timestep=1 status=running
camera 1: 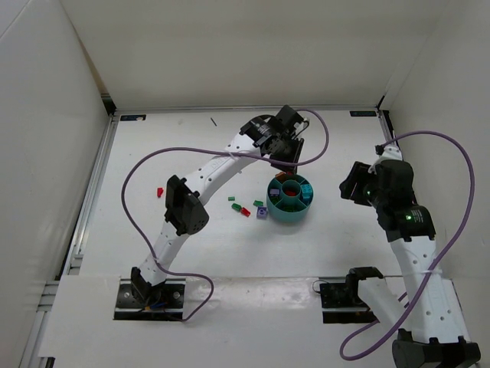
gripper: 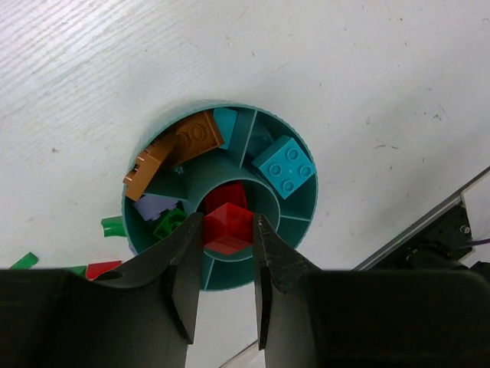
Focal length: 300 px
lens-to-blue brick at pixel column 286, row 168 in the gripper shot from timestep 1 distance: 21 cm
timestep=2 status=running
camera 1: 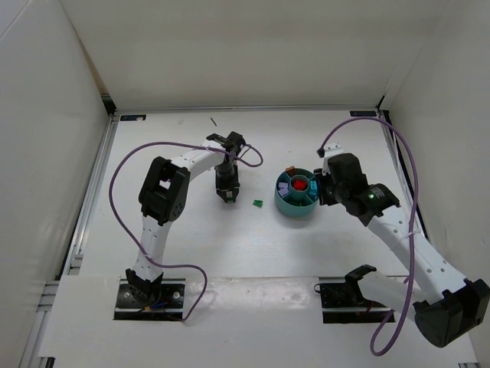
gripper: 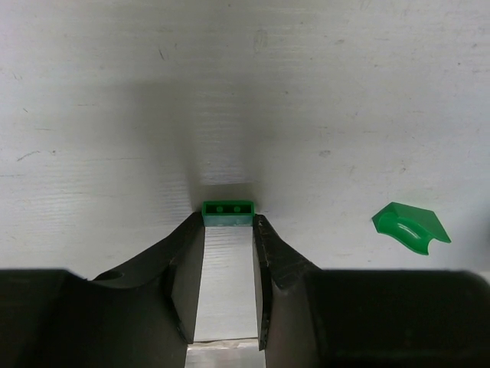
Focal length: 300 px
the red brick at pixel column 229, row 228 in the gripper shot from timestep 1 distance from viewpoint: 14 cm
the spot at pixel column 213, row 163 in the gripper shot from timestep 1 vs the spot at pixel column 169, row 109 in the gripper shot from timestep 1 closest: the spot at pixel column 213, row 163 in the gripper shot from timestep 1
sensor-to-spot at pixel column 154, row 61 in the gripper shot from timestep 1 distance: 26 cm
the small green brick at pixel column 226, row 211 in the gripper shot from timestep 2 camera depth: 14 cm
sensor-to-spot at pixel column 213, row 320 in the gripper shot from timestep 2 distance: 29 cm
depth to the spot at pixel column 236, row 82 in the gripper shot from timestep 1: 29 cm
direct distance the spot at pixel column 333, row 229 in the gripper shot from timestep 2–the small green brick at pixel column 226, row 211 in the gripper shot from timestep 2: 7 cm
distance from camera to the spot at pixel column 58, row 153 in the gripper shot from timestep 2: 11 cm
